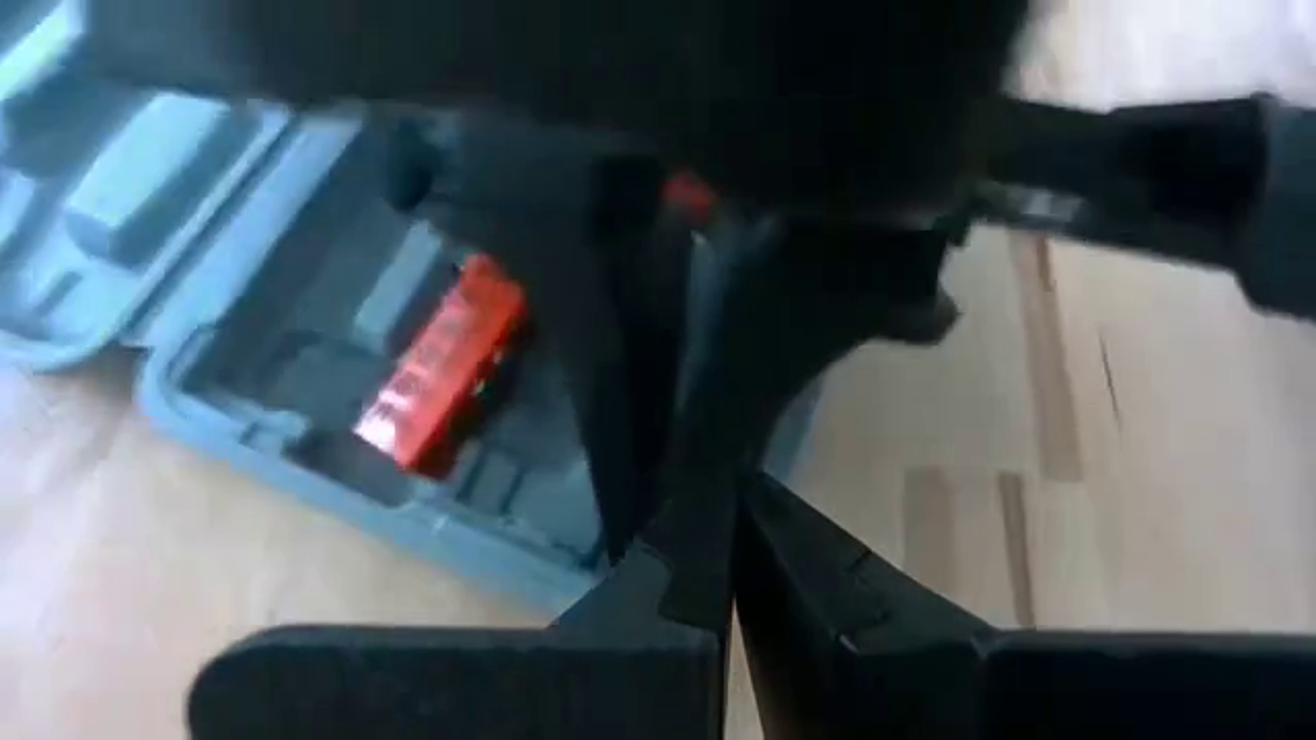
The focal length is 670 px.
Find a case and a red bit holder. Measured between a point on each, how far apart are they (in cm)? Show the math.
Case: pixel (208, 245), depth ≈ 15.4 cm
Red bit holder: pixel (408, 424), depth ≈ 13.4 cm
Offset across the image ≈ 6.8 cm
Depth offset = 15.4 - 13.4 = 2.0 cm
Total distance = sqrt(offset across the image^2 + depth offset^2) = sqrt(6.8^2 + 2.0^2) = 7.1 cm
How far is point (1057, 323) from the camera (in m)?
0.160
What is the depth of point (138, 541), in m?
0.137
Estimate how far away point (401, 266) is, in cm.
15.7
